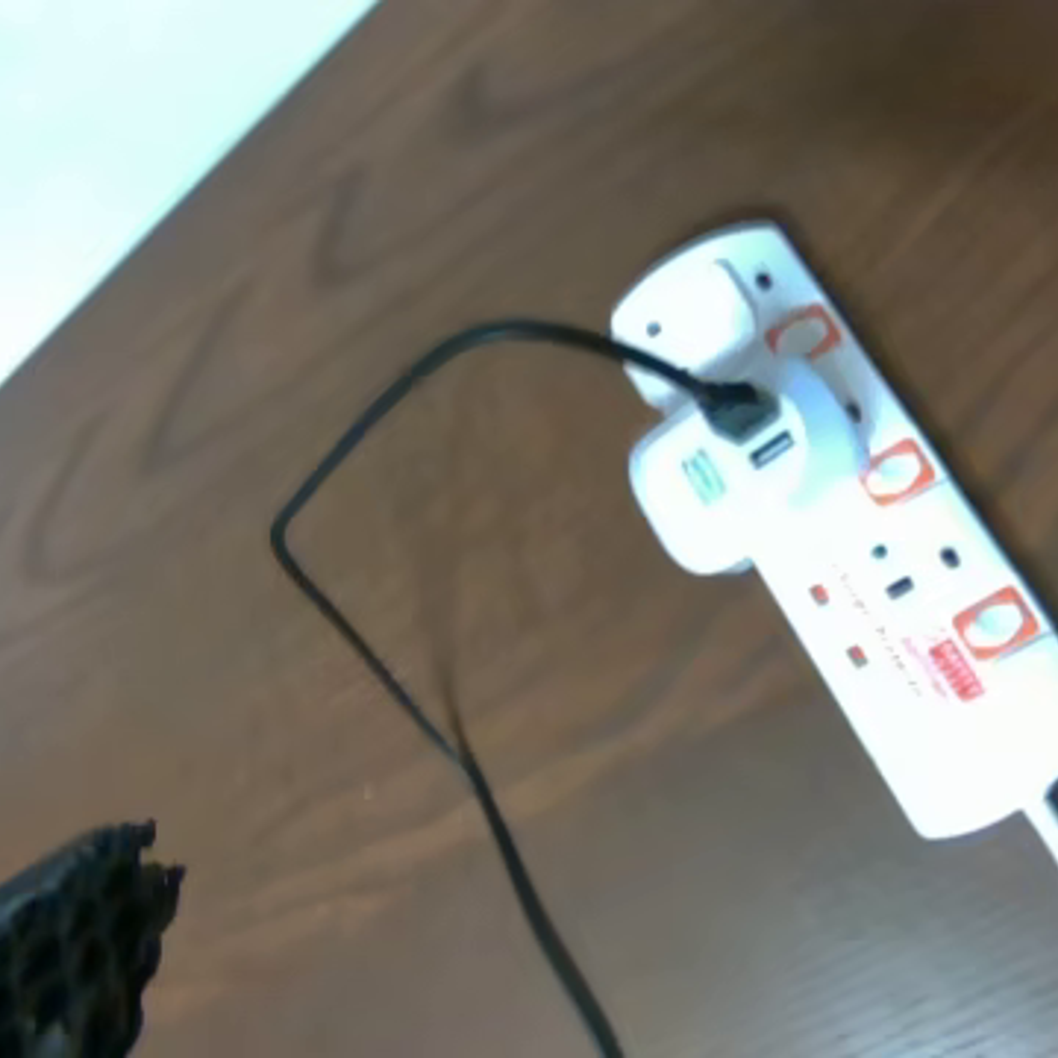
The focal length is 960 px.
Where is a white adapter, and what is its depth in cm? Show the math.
Position in the image: (824, 504)
Opposite edges: (644, 277), (1021, 810)
Size in pixels = √((1021 − 644)² + (810 − 277)²) = 653 px
Real size ≈ 20.8 cm
Depth = focal length × real size / size in pixels = 960 × 20.8 / 653 = 30.6 cm
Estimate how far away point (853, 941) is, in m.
0.315
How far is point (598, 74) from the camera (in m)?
0.375
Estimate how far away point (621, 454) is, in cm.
36.2
